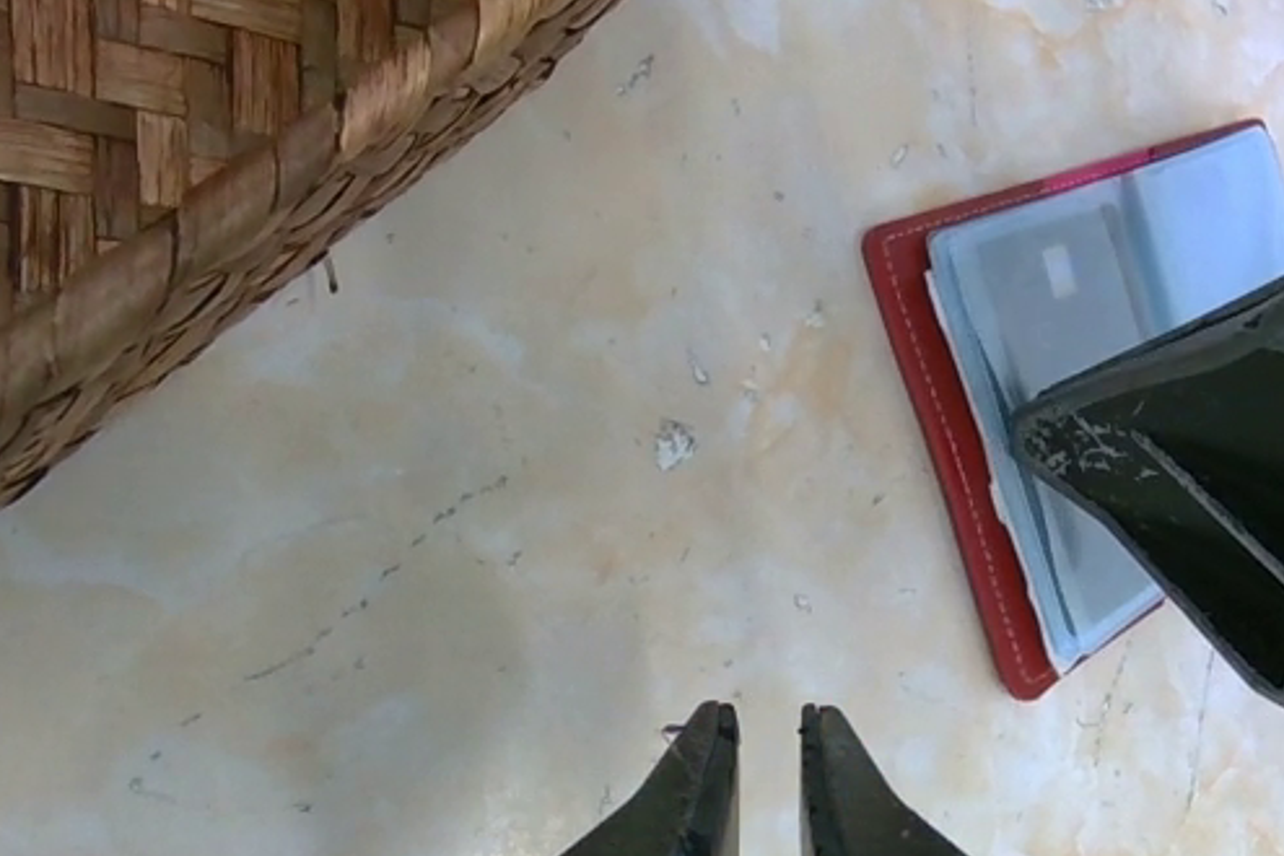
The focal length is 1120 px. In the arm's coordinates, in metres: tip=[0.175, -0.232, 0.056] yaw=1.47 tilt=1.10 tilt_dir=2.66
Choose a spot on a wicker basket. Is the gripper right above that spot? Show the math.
Wicker basket: pixel (3, 167)
Where the gripper would land: (606, 729)
Offset right in the picture: about -0.087 m
Offset up in the picture: about 0.070 m
Picture right, in the arm's axes = (cos(yaw), sin(yaw)) = (cos(1.47), sin(1.47)) = (0.101, 0.995)
Picture up, in the arm's axes = (-sin(yaw), cos(yaw)) = (-0.995, 0.101)
Move = offset right * picture right + offset up * picture up = -0.087 * (0.101, 0.995) + 0.070 * (-0.995, 0.101) = (-0.078, -0.079) m
Goal = tip + move = (0.175, -0.232) + (-0.078, -0.079) = (0.097, -0.311) m
Distance to move = sqrt((-0.078)^2 + (-0.079)^2) = 0.111 m
Lined up (within 0.02 m)? 0.111 >= 0.02, so no
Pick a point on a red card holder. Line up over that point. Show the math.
Red card holder: pixel (898, 263)
Where the gripper would land: (606, 729)
Offset right in the picture: about 0.060 m
Offset up in the picture: about 0.092 m
Picture right, in the arm's axes = (cos(yaw), sin(yaw)) = (cos(1.47), sin(1.47)) = (0.101, 0.995)
Picture up, in the arm's axes = (-sin(yaw), cos(yaw)) = (-0.995, 0.101)
Move = offset right * picture right + offset up * picture up = 0.060 * (0.101, 0.995) + 0.092 * (-0.995, 0.101) = (-0.085, 0.069) m
Goal = tip + move = (0.175, -0.232) + (-0.085, 0.069) = (0.090, -0.163) m
Distance to move = sqrt((-0.085)^2 + 0.069^2) = 0.109 m
Already lined up (within 0.02 m)? 0.109 >= 0.02, so no
